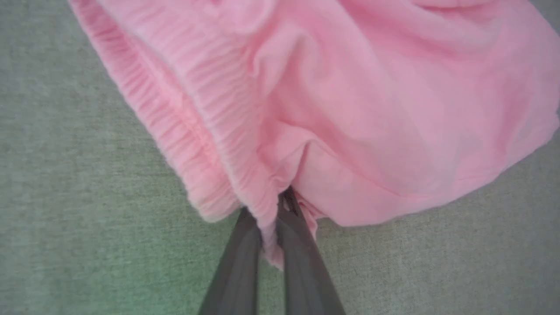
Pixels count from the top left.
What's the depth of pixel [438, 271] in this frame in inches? 5.4
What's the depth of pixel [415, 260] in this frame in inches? 5.1
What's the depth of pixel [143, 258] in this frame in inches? 3.5
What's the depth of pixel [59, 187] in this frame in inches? 3.2
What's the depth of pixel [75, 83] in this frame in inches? 3.4
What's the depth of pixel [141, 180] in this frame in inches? 3.5
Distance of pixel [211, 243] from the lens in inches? 3.8
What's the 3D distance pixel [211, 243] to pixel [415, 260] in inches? 4.8
